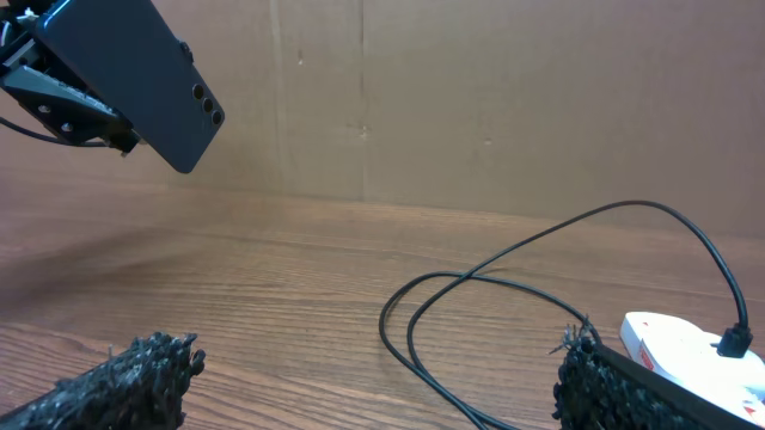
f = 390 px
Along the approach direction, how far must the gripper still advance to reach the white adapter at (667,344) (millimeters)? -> 151 mm.
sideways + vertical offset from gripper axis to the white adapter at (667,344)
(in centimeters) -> Right by 21.6 cm, down by 13.8 cm.
